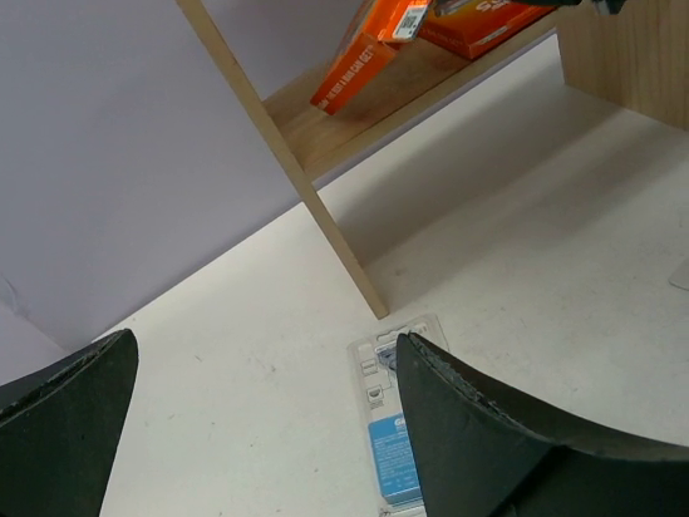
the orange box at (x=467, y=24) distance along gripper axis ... 340 mm
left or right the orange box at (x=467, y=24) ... right
